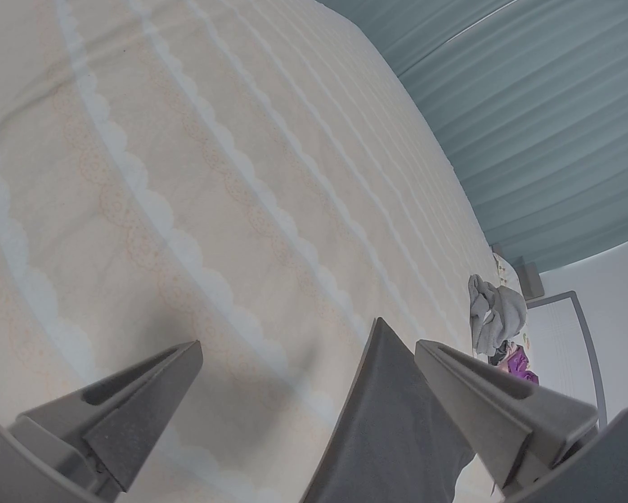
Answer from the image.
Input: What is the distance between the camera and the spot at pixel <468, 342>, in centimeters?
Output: 42.2 cm.
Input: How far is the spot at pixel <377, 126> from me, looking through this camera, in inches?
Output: 16.0 in.
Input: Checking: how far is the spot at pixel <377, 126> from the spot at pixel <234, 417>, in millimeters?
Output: 475 mm.
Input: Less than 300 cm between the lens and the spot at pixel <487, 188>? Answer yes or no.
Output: Yes.
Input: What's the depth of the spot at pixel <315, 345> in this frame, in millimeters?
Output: 168 mm.
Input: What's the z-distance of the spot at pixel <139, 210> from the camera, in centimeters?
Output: 11.0 cm.
